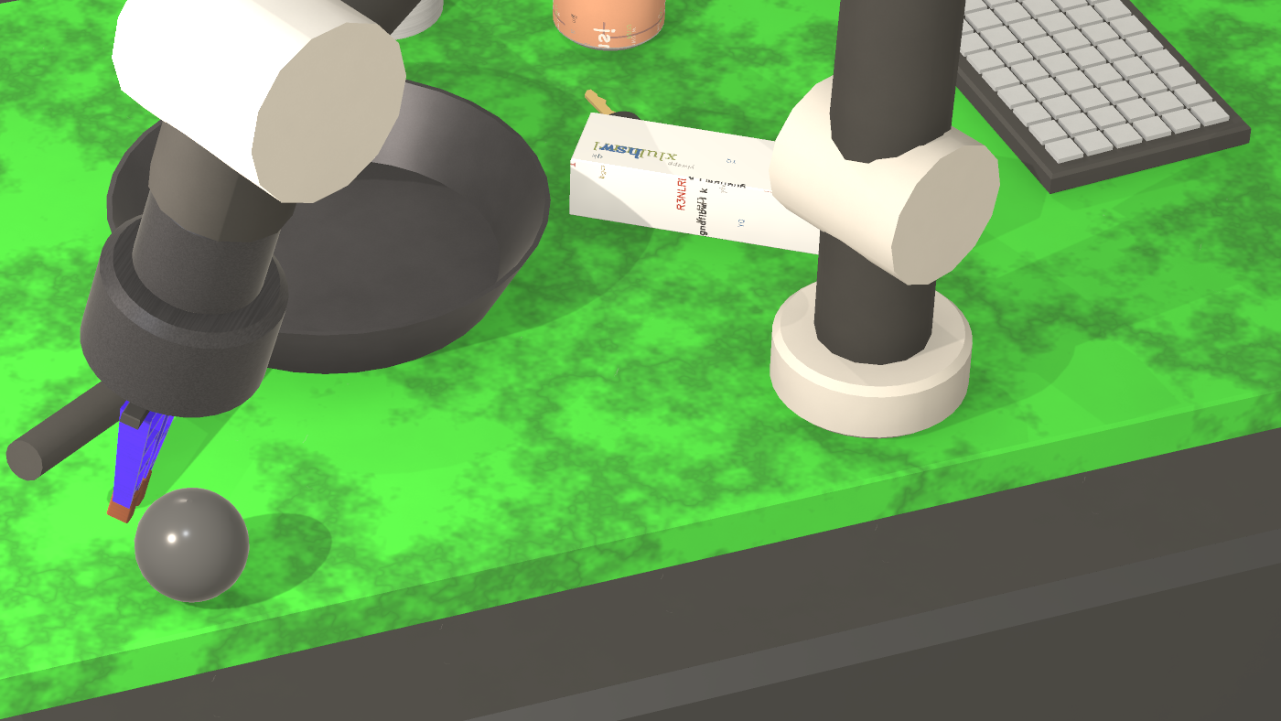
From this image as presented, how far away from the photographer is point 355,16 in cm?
175.0

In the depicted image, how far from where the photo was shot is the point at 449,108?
2472 millimetres

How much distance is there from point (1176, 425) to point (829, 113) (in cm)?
26.5

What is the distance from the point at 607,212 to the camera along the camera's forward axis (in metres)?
2.456

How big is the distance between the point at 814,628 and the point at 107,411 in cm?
97.4

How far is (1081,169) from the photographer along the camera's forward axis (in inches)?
97.98

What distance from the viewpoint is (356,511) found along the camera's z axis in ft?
7.412

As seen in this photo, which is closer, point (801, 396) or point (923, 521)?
point (801, 396)

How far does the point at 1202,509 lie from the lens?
3215 millimetres

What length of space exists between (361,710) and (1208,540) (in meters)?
0.631

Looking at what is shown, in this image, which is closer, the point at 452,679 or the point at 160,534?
the point at 160,534

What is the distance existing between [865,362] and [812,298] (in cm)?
6.0

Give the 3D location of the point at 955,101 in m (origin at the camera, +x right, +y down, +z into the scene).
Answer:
(0.182, -0.150, 2.560)

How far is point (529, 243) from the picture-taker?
2378 millimetres

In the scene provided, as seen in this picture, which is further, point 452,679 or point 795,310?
point 452,679

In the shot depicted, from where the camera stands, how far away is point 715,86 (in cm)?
256.5

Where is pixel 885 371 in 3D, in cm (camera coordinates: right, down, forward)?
(12.8, 0.5, 230.5)

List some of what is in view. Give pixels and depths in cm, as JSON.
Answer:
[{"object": "ball", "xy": [191, 544], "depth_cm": 216.4}]
